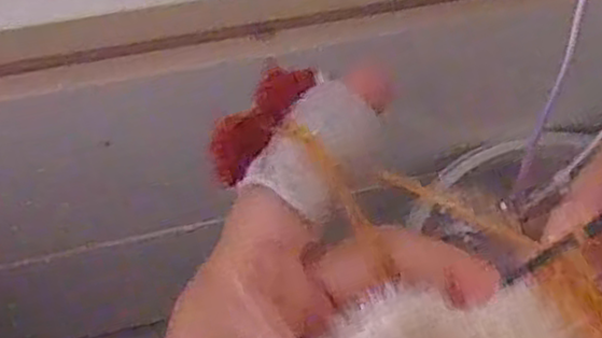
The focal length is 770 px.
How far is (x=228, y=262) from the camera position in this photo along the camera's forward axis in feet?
0.661

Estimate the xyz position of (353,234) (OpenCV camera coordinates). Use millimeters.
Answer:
(15, 18, 221)

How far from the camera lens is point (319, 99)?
0.221 m

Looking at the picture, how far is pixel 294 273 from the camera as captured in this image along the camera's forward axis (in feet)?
0.682

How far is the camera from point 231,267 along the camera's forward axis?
0.200 m

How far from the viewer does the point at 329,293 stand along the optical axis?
21.7 centimetres

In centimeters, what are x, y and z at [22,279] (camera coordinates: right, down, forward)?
(-16.4, 6.5, 47.8)

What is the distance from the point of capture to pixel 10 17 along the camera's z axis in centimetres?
32.9

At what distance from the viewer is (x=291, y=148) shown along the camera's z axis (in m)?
0.212

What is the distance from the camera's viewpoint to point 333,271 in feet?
0.720

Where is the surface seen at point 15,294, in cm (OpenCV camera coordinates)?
(-16.9, 7.4, 48.2)

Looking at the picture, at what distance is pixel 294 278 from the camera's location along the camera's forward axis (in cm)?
20.7
